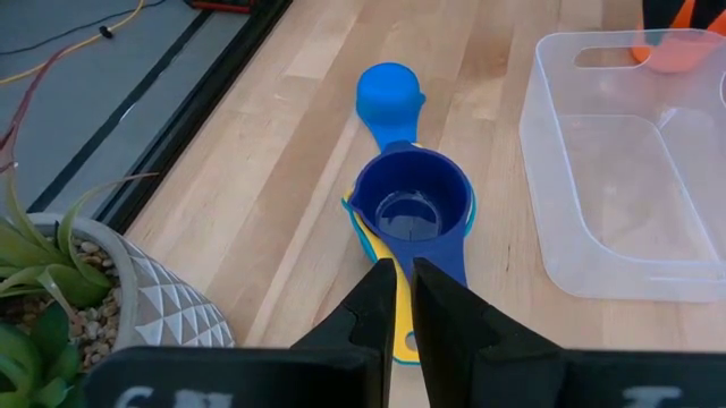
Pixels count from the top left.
The dark blue cup at column 412, row 204 vs the light blue cup at column 388, row 92: is the first one farther from the camera? True or false? Answer: False
is the point at column 243, row 91 behind the point at column 98, row 62 depth-wise
True or false? Answer: False
What's the camera's distance to the point at column 74, row 170? [mm] Leave out the unit. Answer: 1482
How far do you reckon the dark blue cup at column 412, row 204 is from the light blue cup at column 388, row 92? [mm] Leave out the unit. Answer: 123
Guess how far the point at column 127, row 18 is from the lens. [mm] Leave out the unit. Answer: 2100
what depth is the point at column 470, row 262 at
[mm] Leave out the unit. Answer: 279
Estimate depth: the point at column 62, row 22. [mm] Leave out the unit. Answer: 2120
i need the depth for the point at column 614, row 226
[mm] Leave out the unit. Answer: 287
